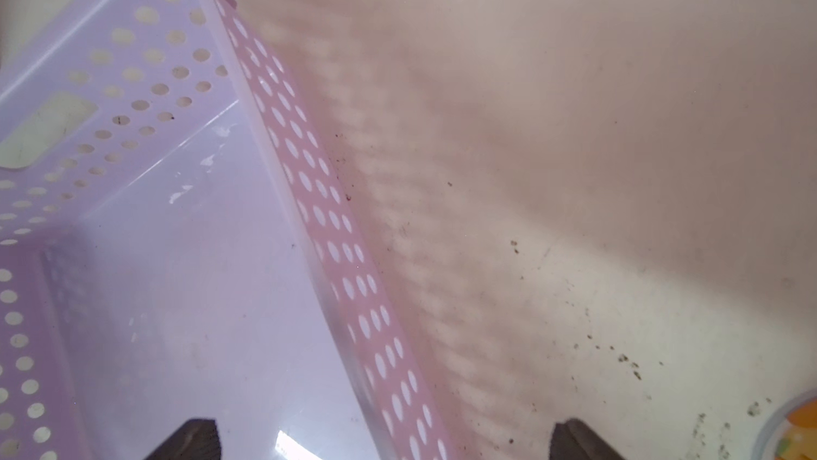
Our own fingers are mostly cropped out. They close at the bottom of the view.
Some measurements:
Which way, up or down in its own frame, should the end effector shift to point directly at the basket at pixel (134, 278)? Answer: down
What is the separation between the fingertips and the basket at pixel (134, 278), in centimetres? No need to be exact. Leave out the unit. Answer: 23
